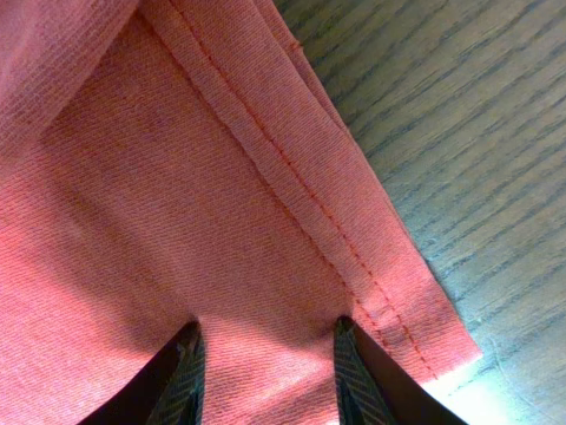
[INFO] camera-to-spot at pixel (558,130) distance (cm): 8.5
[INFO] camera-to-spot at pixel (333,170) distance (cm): 8.4
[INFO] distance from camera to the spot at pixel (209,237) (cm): 8.6
